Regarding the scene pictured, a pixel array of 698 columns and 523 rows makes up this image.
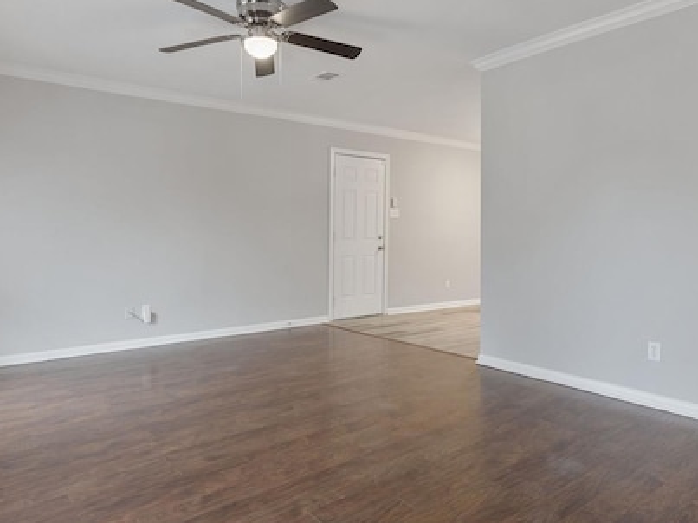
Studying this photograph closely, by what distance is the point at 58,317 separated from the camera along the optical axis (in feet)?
15.3

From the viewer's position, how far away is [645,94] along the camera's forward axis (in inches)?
133

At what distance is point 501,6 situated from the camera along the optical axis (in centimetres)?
322

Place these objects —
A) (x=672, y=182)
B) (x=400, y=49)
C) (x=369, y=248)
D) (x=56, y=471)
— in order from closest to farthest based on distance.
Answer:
1. (x=56, y=471)
2. (x=672, y=182)
3. (x=400, y=49)
4. (x=369, y=248)

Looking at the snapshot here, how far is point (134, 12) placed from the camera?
328 centimetres

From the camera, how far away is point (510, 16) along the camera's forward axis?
3.38 meters

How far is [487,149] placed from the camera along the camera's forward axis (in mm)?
4367

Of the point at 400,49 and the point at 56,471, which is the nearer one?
the point at 56,471

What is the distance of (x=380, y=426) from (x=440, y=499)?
2.81ft

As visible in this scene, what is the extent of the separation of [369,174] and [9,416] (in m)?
4.78

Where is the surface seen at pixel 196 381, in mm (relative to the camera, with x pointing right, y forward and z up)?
(-1177, 4005, -923)

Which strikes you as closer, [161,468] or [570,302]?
[161,468]

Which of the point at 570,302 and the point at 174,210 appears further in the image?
the point at 174,210

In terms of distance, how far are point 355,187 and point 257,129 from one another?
153cm

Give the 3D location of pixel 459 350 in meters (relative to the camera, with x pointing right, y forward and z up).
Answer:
(1.06, 5.01, -0.85)

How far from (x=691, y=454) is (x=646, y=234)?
1.36 meters

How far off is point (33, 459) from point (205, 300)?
2936mm

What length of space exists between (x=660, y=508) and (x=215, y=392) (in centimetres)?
275

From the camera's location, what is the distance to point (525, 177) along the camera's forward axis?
410cm

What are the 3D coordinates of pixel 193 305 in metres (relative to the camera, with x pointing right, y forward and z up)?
(-1.64, 5.44, -0.46)

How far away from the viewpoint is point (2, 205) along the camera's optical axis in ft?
14.3

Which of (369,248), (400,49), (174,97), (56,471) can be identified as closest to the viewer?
(56,471)

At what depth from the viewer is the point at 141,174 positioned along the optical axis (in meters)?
5.04
